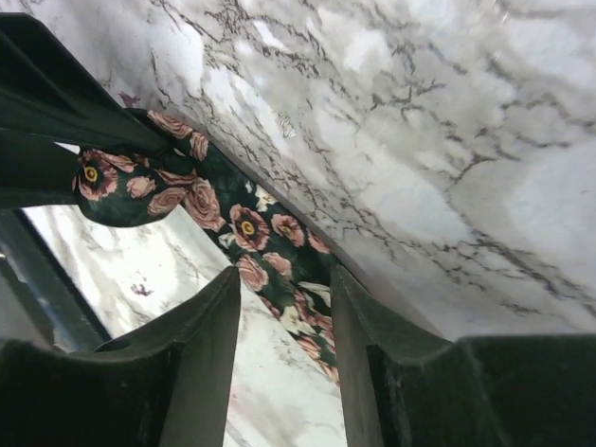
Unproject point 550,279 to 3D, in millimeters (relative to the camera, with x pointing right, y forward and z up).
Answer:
(85, 123, -19)

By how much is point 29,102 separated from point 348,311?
0.138 m

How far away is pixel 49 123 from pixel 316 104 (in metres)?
0.105

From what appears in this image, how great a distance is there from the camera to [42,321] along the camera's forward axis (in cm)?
42.5

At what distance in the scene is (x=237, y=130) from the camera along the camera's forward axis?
18.0 cm

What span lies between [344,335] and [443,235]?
5.9 cm

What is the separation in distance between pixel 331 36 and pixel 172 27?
90 mm

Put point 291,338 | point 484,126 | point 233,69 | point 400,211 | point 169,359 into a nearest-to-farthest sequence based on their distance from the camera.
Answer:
1. point 169,359
2. point 484,126
3. point 400,211
4. point 233,69
5. point 291,338

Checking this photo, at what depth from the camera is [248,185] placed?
18.0 cm

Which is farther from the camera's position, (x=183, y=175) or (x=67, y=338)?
(x=67, y=338)

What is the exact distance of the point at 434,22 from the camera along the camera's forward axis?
12.0 centimetres

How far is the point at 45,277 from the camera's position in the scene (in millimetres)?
383

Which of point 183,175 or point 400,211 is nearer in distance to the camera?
point 400,211

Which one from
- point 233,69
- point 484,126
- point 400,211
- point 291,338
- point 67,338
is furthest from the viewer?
point 67,338

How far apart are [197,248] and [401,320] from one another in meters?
0.160

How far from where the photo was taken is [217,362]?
10.4 centimetres

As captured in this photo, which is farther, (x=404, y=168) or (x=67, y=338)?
(x=67, y=338)

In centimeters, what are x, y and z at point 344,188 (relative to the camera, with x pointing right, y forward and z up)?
(2.0, 15.7, 1.5)

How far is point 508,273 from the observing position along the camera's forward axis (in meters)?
0.130

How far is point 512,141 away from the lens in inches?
4.63

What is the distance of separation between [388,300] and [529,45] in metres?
0.105

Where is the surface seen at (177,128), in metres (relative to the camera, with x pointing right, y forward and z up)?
(-0.061, 0.188, 0.048)

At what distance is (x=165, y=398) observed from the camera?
66 millimetres
